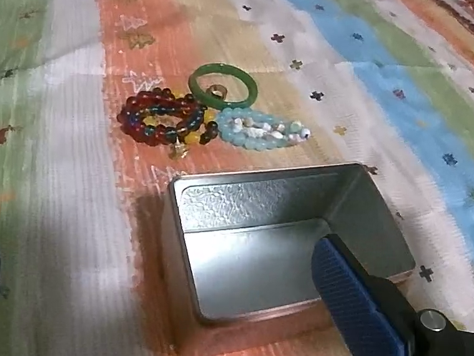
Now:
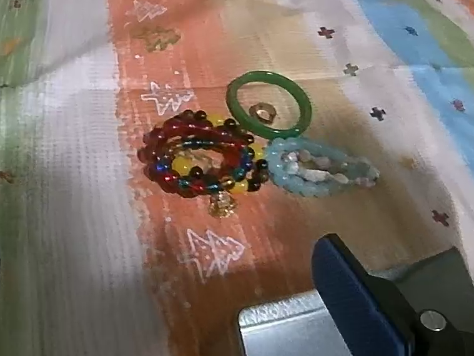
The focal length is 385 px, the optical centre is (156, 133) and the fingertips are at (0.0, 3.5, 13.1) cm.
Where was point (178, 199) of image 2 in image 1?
[145, 146]
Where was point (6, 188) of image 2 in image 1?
[15, 136]
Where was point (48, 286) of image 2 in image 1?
[43, 198]
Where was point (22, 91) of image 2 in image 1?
[31, 71]
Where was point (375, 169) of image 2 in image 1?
[306, 129]
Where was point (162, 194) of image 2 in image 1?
[133, 142]
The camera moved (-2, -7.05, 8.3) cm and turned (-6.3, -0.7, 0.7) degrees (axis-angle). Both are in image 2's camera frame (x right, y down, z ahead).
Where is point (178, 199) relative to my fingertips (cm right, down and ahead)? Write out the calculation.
Match in image 1: (145, 146)
Lens distortion: small
With the camera's turn undone = (145, 146) rotated by (6.3, 0.7, -0.7) degrees = (150, 104)
Parallax in y = 104 - 199 = -95 px
Pixels from centre = 104 - 133 = -29 px
Depth = (focal length · move down - pixels from centre · move ahead) / parallax = (385 · (-7.05) - (-29) · 8.3) / (-95) = (-2714.25 - (-240.7)) / (-95) = -2473.55 / (-95) = 26.0 cm
Right of the camera = (x - centre x) · depth / focal length = (178 - 156) · 26.0 / 385 = 1.5 cm
Down from the camera = (y - centre y) · depth / focal length = (199 - 133) · 26.0 / 385 = 4.5 cm
Offset = (right, down, depth) - fingertips = (1.5, 4.5, 26.0) - (0.0, 3.5, 13.1) = (1.5, 1.0, 12.9) cm
Would the fingertips close on that exact spot? no
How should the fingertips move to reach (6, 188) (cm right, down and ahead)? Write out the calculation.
Match in image 1: (15, 136)
Lens distortion: large, but it has little effect on this depth
With the camera's turn undone = (15, 136) rotated by (6.3, 0.7, -0.7) degrees = (19, 95)
Parallax in y = 95 - 188 = -93 px
Pixels from centre = 95 - 133 = -38 px
Depth = (focal length · move down - pixels from centre · move ahead) / parallax = (385 · (-7.05) - (-38) · 8.3) / (-93) = (-2714.25 - (-315.4)) / (-93) = -2398.85 / (-93) = 25.8 cm
Right of the camera ≈ -10.7 cm
Down from the camera ≈ 3.9 cm
Offset = (right, down, depth) - fingertips = (-10.7, 3.9, 25.8) - (0.0, 3.5, 13.1) = (-10.7, 0.4, 12.7) cm
Would the fingertips close on that exact spot? no
